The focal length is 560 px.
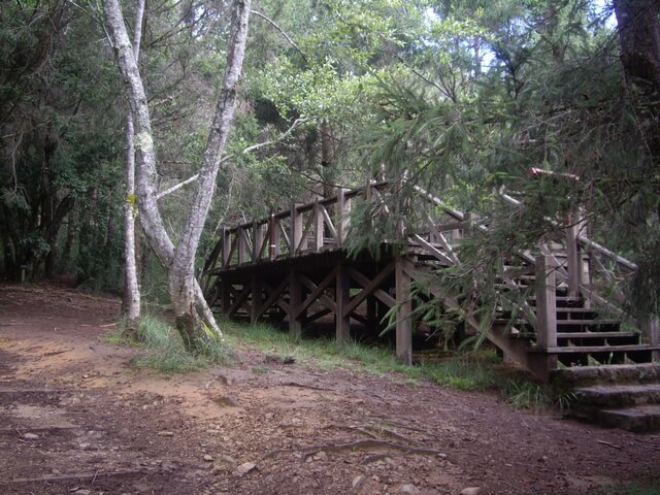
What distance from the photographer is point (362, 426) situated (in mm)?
5441

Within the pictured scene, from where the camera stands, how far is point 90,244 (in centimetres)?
1959

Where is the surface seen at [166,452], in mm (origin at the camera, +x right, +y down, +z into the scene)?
(-1403, 1756, 4836)

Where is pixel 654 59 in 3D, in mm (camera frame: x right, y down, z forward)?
(2464, -1430, 4281)

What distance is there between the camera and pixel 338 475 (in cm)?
450

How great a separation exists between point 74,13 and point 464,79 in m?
9.70

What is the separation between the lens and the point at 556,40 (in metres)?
4.92

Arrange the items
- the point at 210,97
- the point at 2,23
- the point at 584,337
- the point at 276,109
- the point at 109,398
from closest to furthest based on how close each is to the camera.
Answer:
the point at 109,398 → the point at 584,337 → the point at 2,23 → the point at 210,97 → the point at 276,109

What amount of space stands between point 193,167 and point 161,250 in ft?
22.7

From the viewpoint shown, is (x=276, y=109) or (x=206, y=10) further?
(x=276, y=109)

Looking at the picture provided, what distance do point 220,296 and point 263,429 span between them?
12436 mm

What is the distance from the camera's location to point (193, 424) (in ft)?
17.9

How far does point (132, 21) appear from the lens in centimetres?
1171

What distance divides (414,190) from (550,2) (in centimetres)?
202

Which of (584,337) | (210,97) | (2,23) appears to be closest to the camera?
(584,337)

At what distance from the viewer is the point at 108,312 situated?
13.9m

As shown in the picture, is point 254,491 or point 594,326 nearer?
point 254,491

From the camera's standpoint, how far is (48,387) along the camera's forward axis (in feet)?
21.1

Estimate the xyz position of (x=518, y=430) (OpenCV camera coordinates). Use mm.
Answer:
(2065, 2008, 6184)

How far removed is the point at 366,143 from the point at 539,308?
13.3 ft

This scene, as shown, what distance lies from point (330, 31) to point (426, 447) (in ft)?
28.5

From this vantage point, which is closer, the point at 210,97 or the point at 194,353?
the point at 194,353

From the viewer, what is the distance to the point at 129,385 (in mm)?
6449
